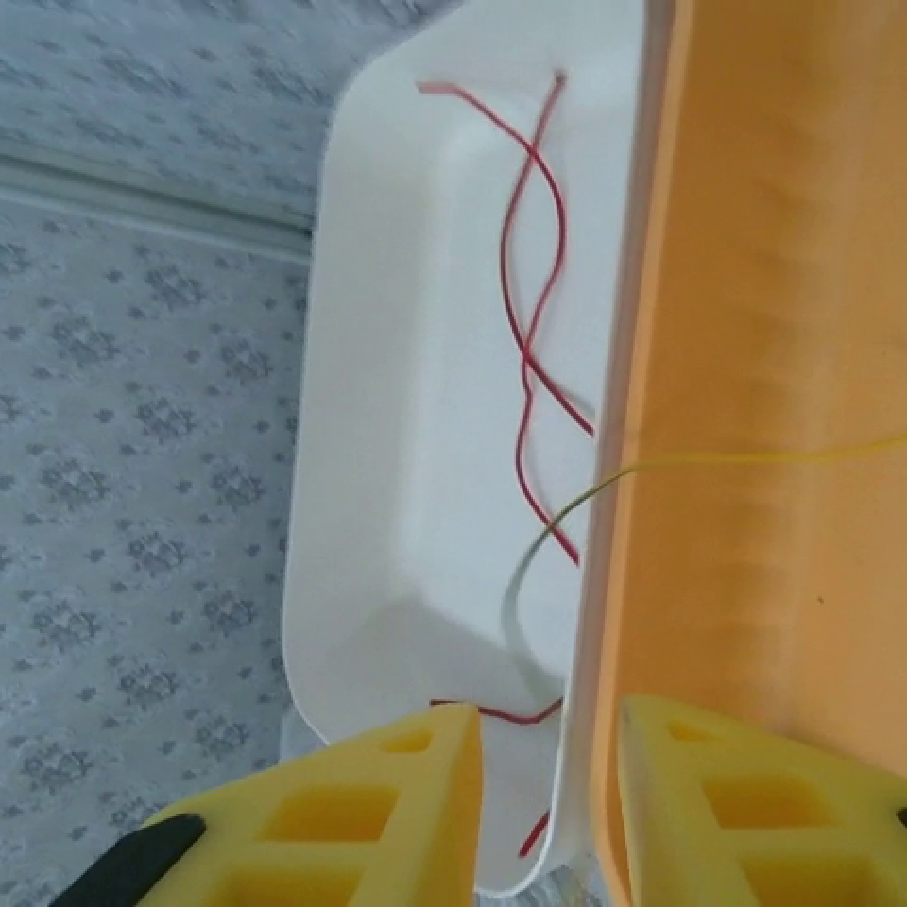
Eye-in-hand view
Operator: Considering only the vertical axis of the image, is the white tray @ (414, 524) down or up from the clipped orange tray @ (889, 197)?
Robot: Down.
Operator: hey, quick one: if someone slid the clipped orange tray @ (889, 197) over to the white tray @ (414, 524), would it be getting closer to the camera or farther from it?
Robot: Farther.
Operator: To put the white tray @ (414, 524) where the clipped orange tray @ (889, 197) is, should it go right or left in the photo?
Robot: Right.
